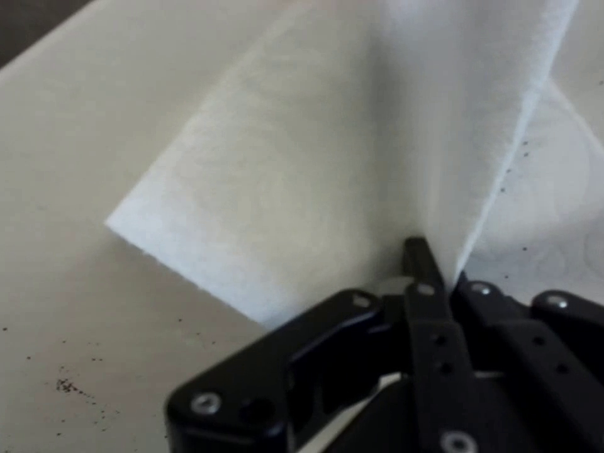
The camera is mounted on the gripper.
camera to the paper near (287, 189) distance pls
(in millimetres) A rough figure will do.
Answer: about 154 mm
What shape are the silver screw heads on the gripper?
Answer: Round
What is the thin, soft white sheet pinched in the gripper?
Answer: It looks like a paper towel or tissue.
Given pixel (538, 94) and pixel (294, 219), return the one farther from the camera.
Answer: pixel (294, 219)
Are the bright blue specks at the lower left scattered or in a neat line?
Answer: They are scattered, but the specks are dark brown or black, not bright blue.
